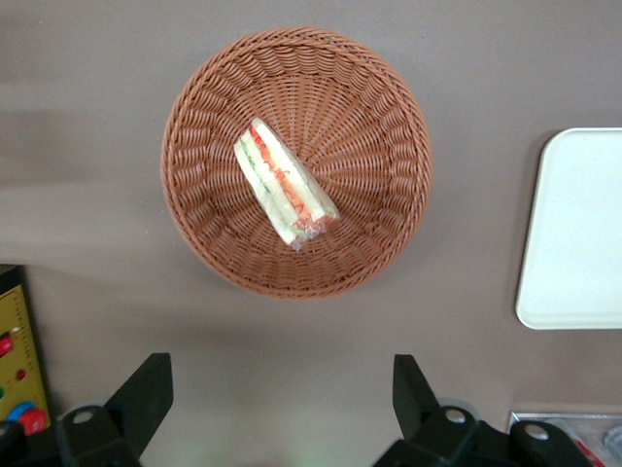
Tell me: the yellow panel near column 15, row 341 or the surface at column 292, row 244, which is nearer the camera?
The surface at column 292, row 244.
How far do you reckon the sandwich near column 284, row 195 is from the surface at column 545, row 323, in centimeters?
41.3 cm.
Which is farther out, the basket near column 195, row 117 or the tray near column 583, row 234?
The tray.
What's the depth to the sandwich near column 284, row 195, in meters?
0.361 m.
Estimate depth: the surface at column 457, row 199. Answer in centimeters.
47.0 cm.
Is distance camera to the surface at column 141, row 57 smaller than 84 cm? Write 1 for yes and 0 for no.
1
